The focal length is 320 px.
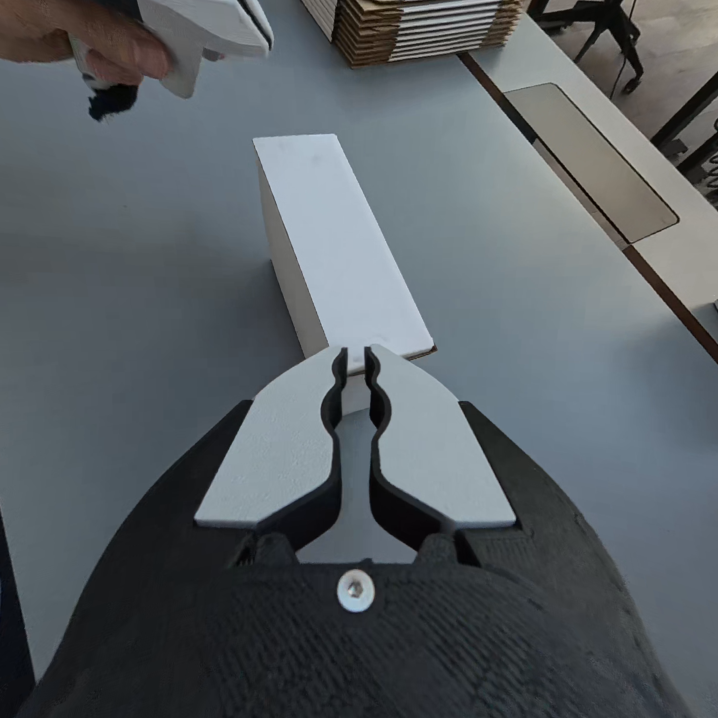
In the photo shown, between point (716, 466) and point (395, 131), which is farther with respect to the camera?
point (395, 131)

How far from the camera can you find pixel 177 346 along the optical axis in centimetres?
24.9

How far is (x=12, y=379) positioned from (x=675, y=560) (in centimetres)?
51.0

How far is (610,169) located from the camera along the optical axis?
1.344 ft

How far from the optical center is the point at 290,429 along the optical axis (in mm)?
84

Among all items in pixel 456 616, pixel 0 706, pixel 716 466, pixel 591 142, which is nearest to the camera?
pixel 456 616

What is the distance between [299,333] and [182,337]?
9.6 cm

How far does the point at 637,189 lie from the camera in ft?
1.324

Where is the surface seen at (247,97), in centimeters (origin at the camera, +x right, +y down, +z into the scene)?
(-12.3, -28.3, 35.6)

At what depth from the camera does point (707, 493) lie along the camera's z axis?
0.890ft

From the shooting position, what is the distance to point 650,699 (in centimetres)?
4.1

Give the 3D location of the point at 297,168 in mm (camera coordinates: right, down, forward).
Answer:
(-37, -111, 190)

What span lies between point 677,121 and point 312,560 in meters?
2.216

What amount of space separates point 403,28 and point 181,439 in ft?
1.646

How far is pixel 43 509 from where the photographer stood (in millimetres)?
199

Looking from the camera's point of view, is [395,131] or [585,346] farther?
[395,131]

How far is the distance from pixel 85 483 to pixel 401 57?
0.556 metres

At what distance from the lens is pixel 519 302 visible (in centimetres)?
31.5

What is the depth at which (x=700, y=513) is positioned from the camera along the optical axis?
0.264 m

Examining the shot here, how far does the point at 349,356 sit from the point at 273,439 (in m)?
0.076

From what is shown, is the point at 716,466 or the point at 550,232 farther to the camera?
the point at 550,232

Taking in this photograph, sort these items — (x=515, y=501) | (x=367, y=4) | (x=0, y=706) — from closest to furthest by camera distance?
(x=515, y=501), (x=0, y=706), (x=367, y=4)

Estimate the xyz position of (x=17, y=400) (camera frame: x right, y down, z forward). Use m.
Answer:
(-0.237, 0.030, 0.218)
